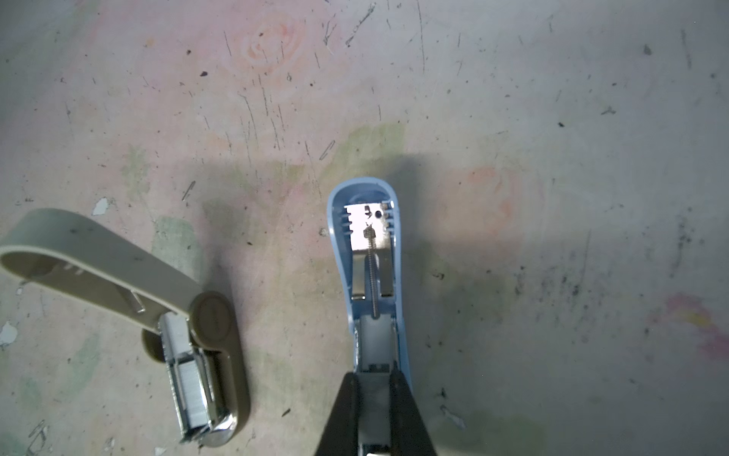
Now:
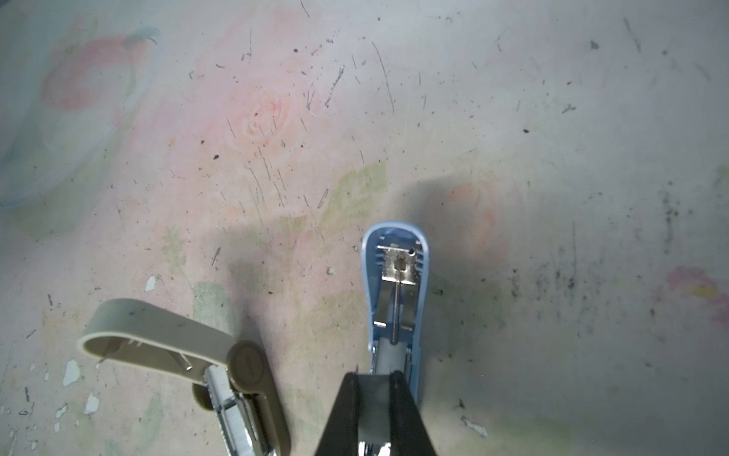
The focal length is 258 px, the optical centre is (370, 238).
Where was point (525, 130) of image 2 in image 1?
[560, 124]
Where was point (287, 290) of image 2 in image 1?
[269, 244]
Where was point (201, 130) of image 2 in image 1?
[189, 38]
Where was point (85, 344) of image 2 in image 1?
[4, 259]
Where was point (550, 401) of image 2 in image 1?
[532, 402]
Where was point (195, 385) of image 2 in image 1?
[146, 332]
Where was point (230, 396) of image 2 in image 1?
[188, 349]
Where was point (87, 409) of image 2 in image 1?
[1, 339]
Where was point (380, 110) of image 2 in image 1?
[408, 64]
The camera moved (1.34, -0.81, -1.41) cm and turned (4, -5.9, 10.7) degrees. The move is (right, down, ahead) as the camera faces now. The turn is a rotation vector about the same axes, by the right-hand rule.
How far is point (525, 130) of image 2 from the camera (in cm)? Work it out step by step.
In image 1: (560, 124)
Lens distortion: small
Without the rotation = (560, 124) rotated by (-4, 5.9, -10.7) degrees = (572, 100)
Shift in x = 572 - 525 = 47 px
Pixels from centre = 572 - 370 = 202 px
Depth = (focal length · move right - pixels from centre · move ahead) / shift = (258 · 1.34 - 202 · (-1.41)) / 47 = (345.72 - (-284.82)) / 47 = 630.54 / 47 = 13.4 cm
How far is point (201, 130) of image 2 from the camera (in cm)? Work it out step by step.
In image 1: (189, 38)
Lens distortion: small, but non-square pixels can throw off triangulation
Depth ≈ 19.9 cm
